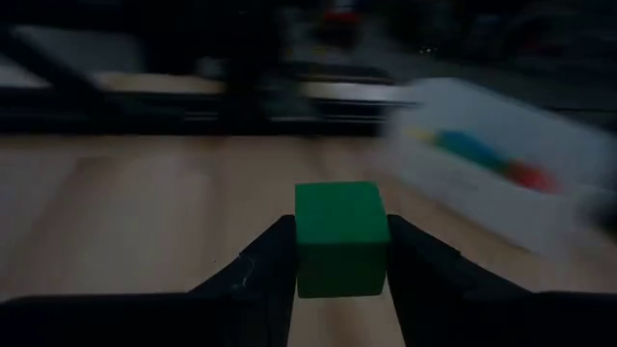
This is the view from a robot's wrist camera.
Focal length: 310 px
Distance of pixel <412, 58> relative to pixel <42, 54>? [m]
Roughly 3.88m in a straight line.

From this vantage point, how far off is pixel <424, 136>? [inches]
I'd estimate 15in.

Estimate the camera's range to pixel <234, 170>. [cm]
The camera is 32cm from pixel <234, 170>.

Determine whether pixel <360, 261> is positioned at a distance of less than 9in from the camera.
yes

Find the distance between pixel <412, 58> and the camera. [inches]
Maybe 144in.

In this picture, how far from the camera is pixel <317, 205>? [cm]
10cm from the camera.

